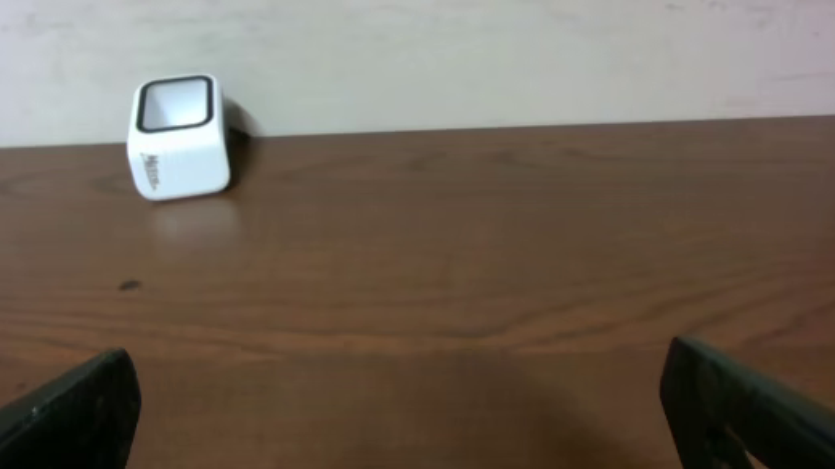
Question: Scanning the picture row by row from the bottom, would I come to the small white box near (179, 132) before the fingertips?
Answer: No.

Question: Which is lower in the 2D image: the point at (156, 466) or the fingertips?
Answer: The point at (156, 466).

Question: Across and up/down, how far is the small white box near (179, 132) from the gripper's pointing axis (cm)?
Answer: Left: 19.5 cm, down: 6.9 cm.

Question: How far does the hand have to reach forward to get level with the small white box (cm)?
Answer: 38.2 cm.

